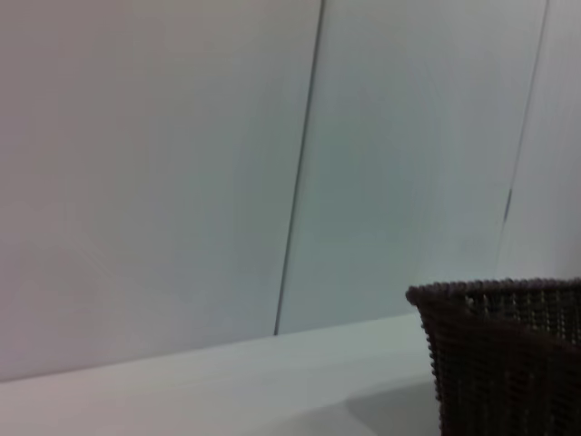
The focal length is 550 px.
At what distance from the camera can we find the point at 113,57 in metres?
0.399

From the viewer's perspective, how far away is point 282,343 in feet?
1.875

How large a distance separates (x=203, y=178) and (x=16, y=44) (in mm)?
174

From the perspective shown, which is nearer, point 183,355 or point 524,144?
point 183,355

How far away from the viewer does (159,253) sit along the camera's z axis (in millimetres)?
474

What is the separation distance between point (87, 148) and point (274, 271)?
224mm

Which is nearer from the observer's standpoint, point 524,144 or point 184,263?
point 184,263

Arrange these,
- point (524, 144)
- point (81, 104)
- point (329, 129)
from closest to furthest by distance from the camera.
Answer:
point (81, 104), point (329, 129), point (524, 144)

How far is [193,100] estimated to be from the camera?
1.484 ft

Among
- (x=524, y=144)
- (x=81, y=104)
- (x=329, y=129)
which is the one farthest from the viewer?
(x=524, y=144)

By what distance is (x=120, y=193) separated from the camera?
439mm

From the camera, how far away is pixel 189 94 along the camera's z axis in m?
0.448

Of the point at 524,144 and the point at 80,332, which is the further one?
the point at 524,144

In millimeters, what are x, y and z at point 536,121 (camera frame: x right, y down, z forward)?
(339, -133, 751)

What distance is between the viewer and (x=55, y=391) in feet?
1.402

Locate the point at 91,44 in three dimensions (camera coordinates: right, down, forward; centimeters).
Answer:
(-13.5, -12.3, 39.0)

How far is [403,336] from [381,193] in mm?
173

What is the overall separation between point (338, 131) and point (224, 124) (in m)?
0.127

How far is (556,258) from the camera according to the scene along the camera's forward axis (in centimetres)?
88.9

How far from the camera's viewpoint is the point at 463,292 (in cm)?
42.2

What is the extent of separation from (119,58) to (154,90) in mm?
36

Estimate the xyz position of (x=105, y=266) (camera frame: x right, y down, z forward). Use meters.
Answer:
(-0.144, 0.037, 0.449)

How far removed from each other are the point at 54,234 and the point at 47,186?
0.125 feet
